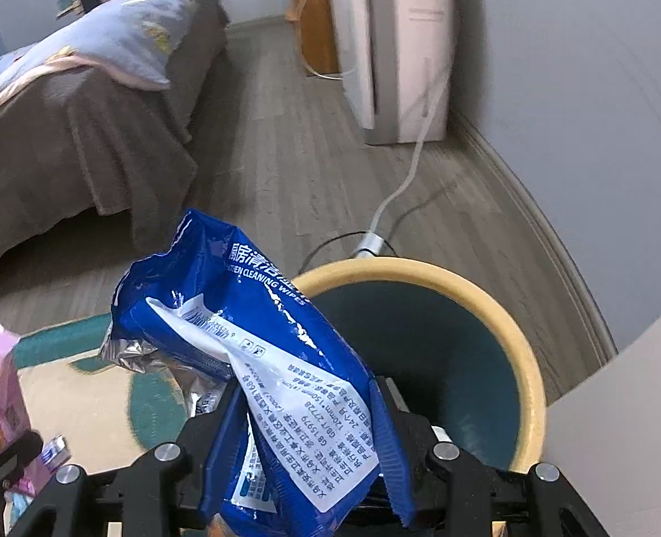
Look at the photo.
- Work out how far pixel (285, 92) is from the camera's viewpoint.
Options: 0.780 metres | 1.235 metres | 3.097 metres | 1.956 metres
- 1.235 metres
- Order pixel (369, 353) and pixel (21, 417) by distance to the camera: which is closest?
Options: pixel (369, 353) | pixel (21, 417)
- pixel (21, 417)
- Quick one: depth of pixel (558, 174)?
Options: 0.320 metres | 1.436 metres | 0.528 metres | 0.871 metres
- 0.528 metres
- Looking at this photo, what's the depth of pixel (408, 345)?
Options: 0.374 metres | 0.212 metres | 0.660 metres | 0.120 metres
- 0.374 metres
